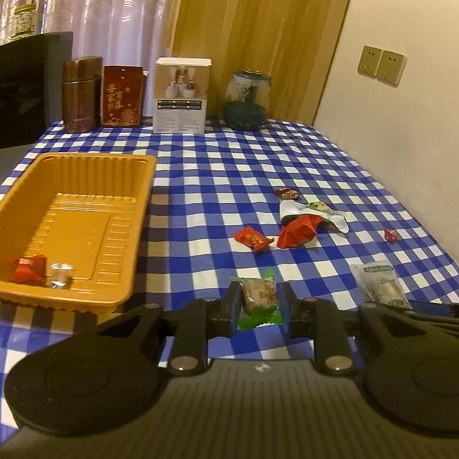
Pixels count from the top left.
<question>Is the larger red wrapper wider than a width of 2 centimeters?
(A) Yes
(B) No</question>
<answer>A</answer>
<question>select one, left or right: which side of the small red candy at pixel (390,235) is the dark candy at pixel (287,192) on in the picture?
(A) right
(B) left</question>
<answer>B</answer>
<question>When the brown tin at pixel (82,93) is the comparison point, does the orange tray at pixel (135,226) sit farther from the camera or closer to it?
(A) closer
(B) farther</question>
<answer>A</answer>
